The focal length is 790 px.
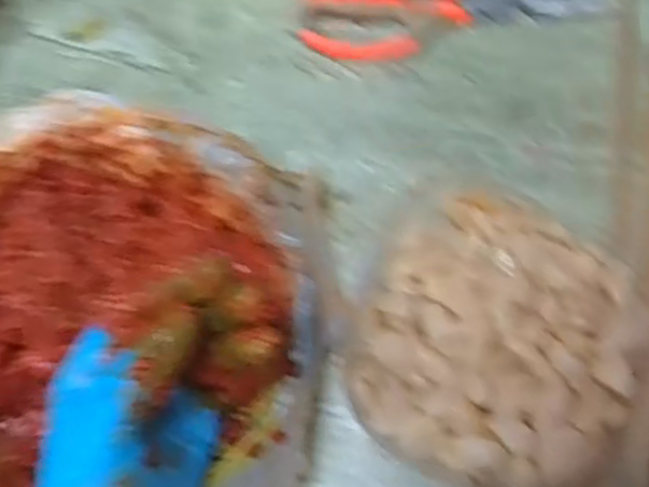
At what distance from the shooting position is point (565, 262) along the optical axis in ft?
1.29

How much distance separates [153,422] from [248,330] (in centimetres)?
5.1

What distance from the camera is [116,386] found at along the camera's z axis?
0.32 m

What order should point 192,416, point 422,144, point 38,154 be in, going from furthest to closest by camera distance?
point 422,144 > point 38,154 > point 192,416

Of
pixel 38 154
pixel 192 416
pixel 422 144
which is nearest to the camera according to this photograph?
pixel 192 416

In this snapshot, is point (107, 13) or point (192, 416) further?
point (107, 13)

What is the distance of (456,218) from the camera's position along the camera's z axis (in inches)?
16.55

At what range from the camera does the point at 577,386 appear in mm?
370

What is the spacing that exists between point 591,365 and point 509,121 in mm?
173

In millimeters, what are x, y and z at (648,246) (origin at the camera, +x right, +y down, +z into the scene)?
(187, 1, 446)

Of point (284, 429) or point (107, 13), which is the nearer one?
point (284, 429)

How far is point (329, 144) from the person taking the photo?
48.5 centimetres

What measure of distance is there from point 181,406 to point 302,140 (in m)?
0.19

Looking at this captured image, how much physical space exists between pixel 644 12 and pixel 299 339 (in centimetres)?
31.0

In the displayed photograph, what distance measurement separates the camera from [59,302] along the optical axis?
434 mm

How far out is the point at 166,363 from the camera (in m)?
0.33

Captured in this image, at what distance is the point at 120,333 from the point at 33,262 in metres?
0.11

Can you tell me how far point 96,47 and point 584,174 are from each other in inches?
12.50

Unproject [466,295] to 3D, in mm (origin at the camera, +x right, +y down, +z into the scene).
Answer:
(73, 26, 399)

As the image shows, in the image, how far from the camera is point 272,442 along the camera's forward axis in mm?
377

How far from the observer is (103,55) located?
511mm

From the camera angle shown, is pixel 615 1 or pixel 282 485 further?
pixel 615 1

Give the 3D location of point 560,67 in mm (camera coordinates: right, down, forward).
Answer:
(150, -112, 484)
